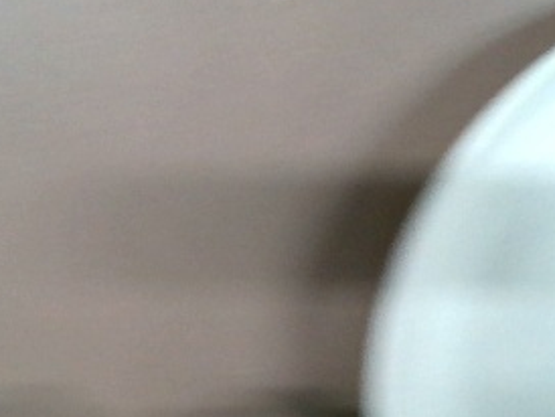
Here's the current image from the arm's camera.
Input: Camera distance of pixel (539, 314)?
[A] 21.3cm
[B] 30.3cm
Output: A
Input: Camera distance of pixel (416, 96)?
[A] 6.4cm
[B] 20.5cm
[C] 11.5cm
Output: B
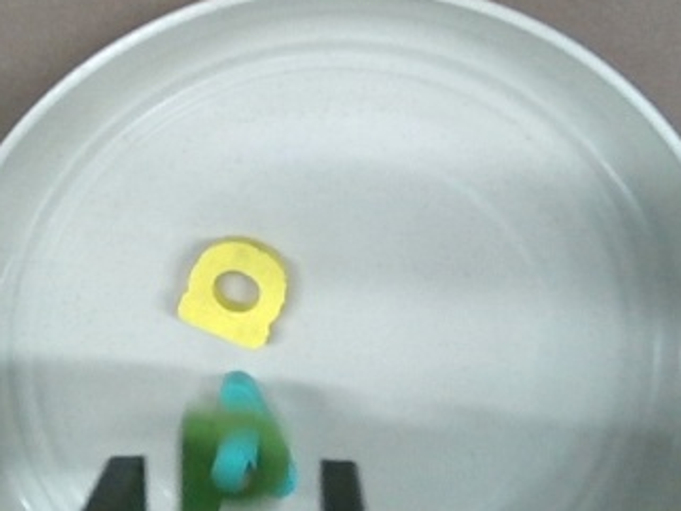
Input: Camera distance of pixel (385, 270)?
[A] 9.1cm
[B] 21.4cm
[C] 14.0cm
[D] 6.0cm
Output: B
Input: Camera distance of pixel (7, 232)?
[A] 19.0cm
[B] 35.2cm
Output: A
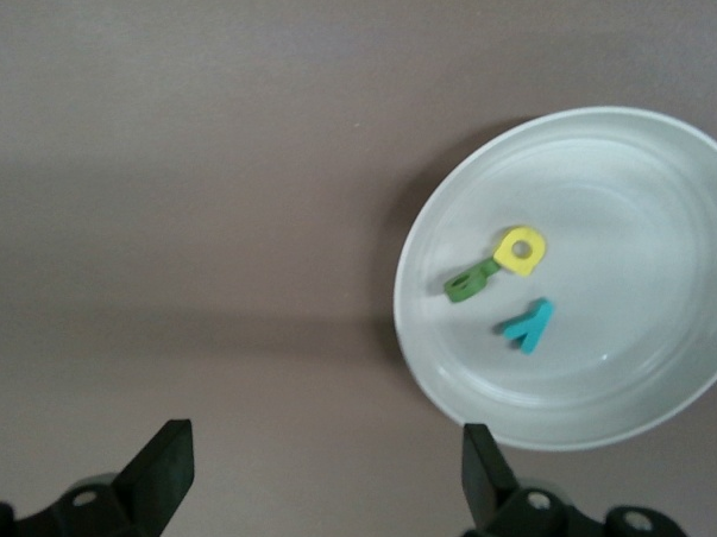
Input: Camera distance of pixel (230, 118)?
[A] 16.9cm
[B] 36.4cm
[C] 53.4cm
[D] 24.8cm
Output: D
Input: Camera distance of pixel (488, 215)?
[A] 25.4cm
[B] 12.4cm
[C] 17.7cm
Output: A
